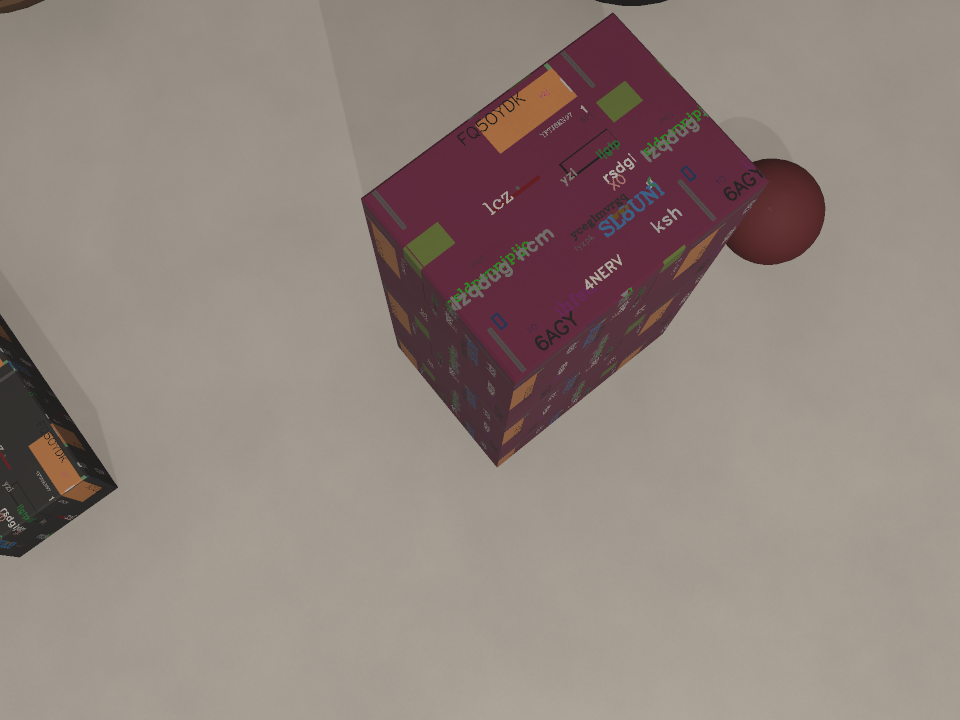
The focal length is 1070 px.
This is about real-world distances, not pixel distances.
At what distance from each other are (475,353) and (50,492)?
0.19 metres

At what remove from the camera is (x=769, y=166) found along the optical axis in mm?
420

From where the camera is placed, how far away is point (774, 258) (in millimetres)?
425

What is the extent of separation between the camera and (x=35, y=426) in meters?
0.40

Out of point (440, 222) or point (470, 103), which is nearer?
point (440, 222)

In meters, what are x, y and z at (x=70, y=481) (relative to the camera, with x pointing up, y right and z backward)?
(-0.044, -0.150, -0.390)

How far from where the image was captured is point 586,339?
297mm

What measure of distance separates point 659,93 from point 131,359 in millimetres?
252

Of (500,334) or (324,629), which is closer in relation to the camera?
(500,334)

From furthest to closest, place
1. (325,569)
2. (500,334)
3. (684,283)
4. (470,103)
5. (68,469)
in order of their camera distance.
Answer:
(470,103)
(325,569)
(68,469)
(684,283)
(500,334)

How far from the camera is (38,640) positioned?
1.350 feet

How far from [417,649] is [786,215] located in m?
0.22

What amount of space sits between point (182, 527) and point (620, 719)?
0.610 ft

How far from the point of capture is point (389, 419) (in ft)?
1.42

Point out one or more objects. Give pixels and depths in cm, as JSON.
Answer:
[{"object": "ball", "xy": [780, 215], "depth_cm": 41.2}]

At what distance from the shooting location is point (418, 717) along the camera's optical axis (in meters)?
0.41

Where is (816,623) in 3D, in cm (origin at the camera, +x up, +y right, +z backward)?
(-10.3, 13.1, -41.7)

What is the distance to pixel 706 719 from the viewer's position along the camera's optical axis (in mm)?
408
